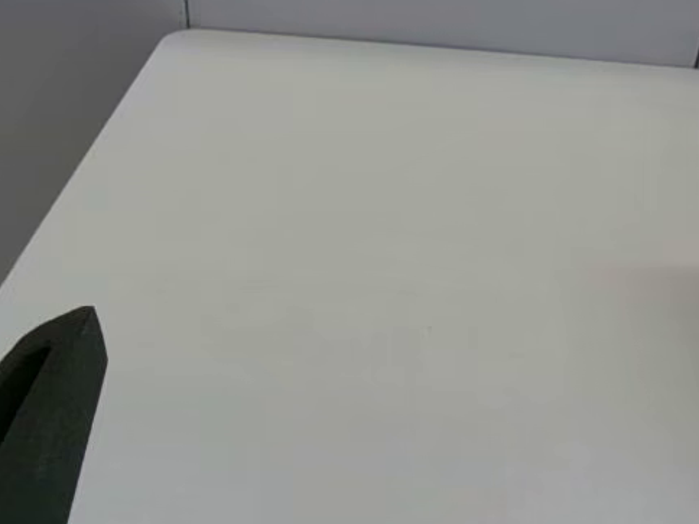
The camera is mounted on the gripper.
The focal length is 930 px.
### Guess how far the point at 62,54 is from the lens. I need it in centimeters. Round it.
About 76 cm.

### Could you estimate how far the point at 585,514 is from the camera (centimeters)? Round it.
About 36 cm.

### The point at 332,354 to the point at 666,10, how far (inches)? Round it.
About 17 in.

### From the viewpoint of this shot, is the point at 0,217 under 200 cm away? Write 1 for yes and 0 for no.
1

